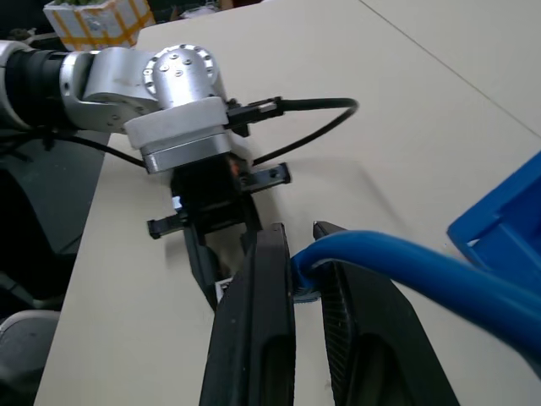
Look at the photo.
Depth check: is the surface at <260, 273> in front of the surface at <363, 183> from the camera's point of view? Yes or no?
yes
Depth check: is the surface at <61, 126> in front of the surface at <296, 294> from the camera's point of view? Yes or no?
no
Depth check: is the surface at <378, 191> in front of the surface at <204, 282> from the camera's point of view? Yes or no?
no
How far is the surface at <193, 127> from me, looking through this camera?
I'd estimate 175 mm.
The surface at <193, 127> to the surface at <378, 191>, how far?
171 mm or so.
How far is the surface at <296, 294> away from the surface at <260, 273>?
It's about 18 mm.
